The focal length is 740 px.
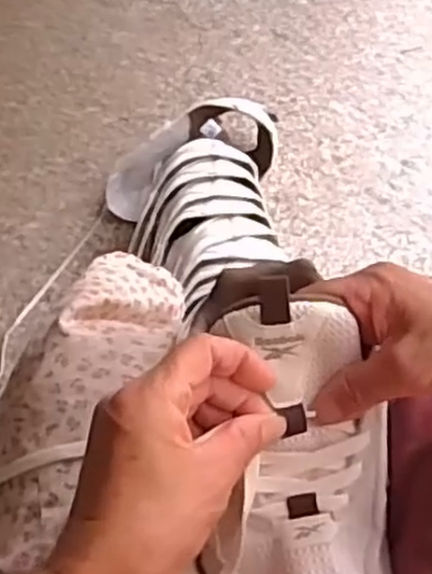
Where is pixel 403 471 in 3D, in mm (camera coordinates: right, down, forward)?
(108, 104, 432)

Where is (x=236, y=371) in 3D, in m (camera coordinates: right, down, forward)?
(0.011, 0.041, 0.373)

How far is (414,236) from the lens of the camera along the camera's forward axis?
978 mm

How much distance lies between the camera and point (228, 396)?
37.8 centimetres

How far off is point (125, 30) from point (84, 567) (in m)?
1.052

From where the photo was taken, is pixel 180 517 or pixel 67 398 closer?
pixel 180 517

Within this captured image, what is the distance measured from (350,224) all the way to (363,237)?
0.026m

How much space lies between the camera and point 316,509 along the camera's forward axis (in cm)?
39.2

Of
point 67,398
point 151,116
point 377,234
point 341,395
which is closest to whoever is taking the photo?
point 341,395

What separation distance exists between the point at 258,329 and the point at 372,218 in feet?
2.152

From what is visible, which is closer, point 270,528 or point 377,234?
point 270,528

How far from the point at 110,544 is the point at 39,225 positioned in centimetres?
76.5

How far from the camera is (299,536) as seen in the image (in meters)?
0.390

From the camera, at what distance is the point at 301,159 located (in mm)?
1054

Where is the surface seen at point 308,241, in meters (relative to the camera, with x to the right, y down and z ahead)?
(0.124, -0.063, 0.990)

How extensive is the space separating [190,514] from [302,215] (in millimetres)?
719

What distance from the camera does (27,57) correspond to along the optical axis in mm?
1191

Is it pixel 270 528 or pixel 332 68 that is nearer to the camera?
pixel 270 528

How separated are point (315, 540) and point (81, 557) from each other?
12.8cm

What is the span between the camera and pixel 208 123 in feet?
3.427

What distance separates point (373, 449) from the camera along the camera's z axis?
409 millimetres

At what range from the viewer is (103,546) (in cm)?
31.2

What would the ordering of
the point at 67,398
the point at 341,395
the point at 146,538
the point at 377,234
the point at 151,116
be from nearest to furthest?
1. the point at 146,538
2. the point at 341,395
3. the point at 67,398
4. the point at 377,234
5. the point at 151,116
